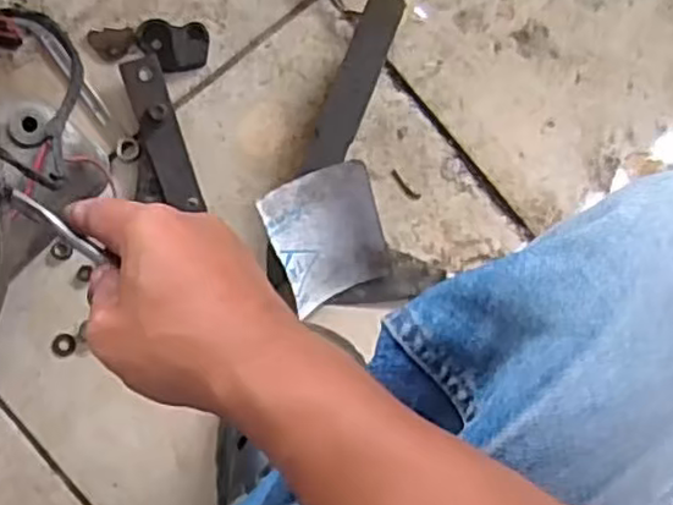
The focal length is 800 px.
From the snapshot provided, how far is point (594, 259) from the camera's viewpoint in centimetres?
30.0

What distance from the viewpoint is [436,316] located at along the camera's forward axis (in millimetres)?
329

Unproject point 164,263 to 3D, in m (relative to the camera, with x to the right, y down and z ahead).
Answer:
(-0.067, 0.004, 0.308)

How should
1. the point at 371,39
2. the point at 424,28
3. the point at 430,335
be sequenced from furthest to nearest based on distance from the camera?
the point at 424,28 > the point at 371,39 > the point at 430,335

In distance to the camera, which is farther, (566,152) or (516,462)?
(566,152)

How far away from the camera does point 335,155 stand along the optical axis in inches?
24.10

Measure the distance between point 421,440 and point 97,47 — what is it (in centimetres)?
47.4

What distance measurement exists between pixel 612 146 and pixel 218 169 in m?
0.326

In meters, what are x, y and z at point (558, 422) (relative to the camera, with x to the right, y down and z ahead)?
(0.078, 0.060, 0.285)

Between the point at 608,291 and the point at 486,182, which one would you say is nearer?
the point at 608,291

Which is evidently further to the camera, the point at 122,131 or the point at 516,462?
the point at 122,131

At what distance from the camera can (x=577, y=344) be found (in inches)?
11.44

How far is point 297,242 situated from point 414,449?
1.167ft

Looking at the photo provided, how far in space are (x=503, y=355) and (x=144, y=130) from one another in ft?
1.280

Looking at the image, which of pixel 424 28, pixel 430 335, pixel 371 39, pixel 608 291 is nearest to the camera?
pixel 608 291

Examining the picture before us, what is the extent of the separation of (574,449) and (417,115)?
0.424 metres

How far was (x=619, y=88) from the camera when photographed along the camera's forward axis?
0.684 m

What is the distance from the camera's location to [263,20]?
0.653 meters

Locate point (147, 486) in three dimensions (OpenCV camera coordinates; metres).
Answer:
(-0.148, 0.183, 0.616)

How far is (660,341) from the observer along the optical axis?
0.901 feet

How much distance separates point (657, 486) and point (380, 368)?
0.112 m

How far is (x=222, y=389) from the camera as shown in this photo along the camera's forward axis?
11.24 inches

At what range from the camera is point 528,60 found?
2.226 feet
